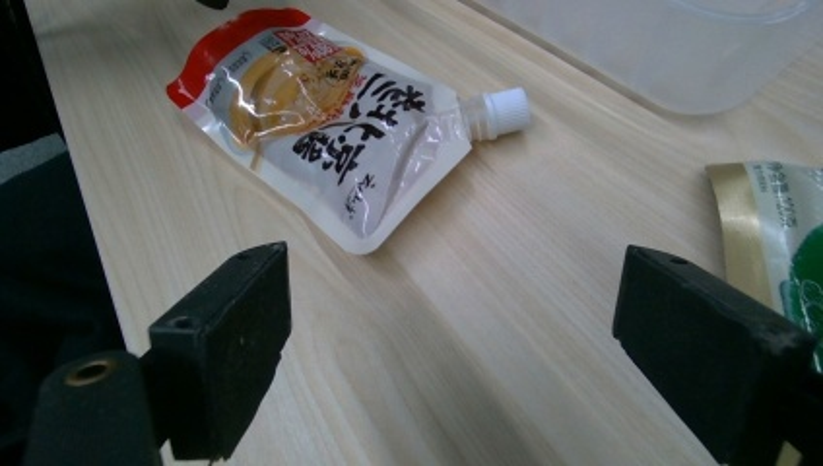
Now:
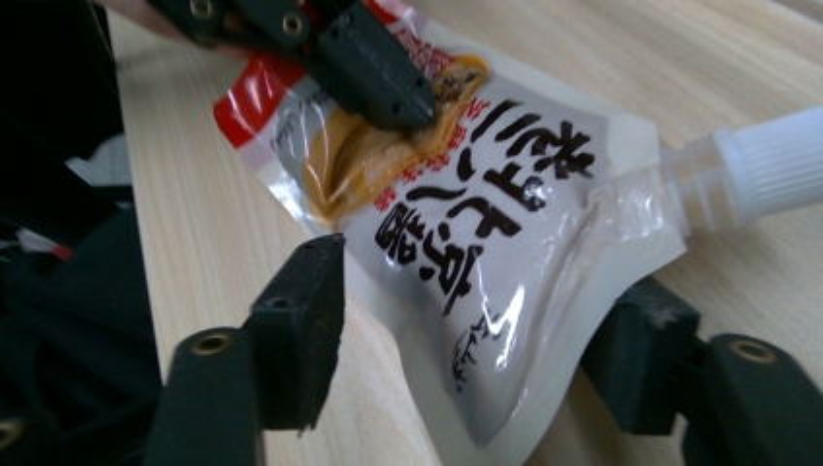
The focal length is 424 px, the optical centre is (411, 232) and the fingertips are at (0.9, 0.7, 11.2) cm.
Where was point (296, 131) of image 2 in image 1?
[223, 88]
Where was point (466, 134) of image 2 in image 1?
[354, 96]
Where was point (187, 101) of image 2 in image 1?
[124, 81]
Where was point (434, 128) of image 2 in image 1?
[334, 94]
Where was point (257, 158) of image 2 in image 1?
[196, 112]
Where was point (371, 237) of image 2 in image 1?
[289, 148]
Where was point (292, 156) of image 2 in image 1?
[221, 107]
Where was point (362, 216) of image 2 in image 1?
[280, 138]
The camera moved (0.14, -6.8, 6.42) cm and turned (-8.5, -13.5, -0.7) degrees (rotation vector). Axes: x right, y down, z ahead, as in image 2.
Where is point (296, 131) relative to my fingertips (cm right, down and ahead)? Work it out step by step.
Same point in image 1: (223, 88)
Lens distortion: small
Corrected for the turn = (223, 88) rotated by (8.5, 13.5, 0.7) degrees = (328, 25)
Parallax in y = 25 − 131 = -106 px
Pixels from centre = 25 − 232 = -207 px
Depth = (focal length × move down − pixels from centre × move ahead) / parallax = (424 × (-6.8) − (-207) × 6.42) / (-106) = (-2883.2 − (-1328.94)) / (-106) = -1554.26 / (-106) = 14.7 cm
Right of the camera = (x − centre x) × depth / focal length = (296 − 411) × 14.7 / 424 = -4.0 cm
Down from the camera = (y − centre y) × depth / focal length = (131 − 232) × 14.7 / 424 = -3.5 cm
Offset = (right, down, depth) − fingertips = (-4.0, -3.5, 14.7) − (0.9, 0.7, 11.2) = (-4.9, -4.2, 3.5) cm
Would closing now pinch that exact spot? no
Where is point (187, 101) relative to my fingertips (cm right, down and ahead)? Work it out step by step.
Same point in image 1: (124, 81)
Lens distortion: small
Corrected for the turn = (124, 81) rotated by (8.5, 13.5, 0.7) degrees = (241, 26)
Parallax in y = 26 − 101 = -75 px
Pixels from centre = 26 − 232 = -206 px
Depth = (focal length × move down − pixels from centre × move ahead) / parallax = (424 × (-6.8) − (-206) × 6.42) / (-75) = (-2883.2 − (-1322.52)) / (-75) = -1560.68 / (-75) = 20.8 cm
Right of the camera = (x − centre x) × depth / focal length = (187 − 411) × 20.8 / 424 = -11.0 cm
Down from the camera = (y − centre y) × depth / focal length = (101 − 232) × 20.8 / 424 = -6.4 cm
Offset = (right, down, depth) − fingertips = (-11.0, -6.4, 20.8) − (0.9, 0.7, 11.2) = (-11.9, -7.1, 9.6) cm
Would closing now pinch that exact spot? no
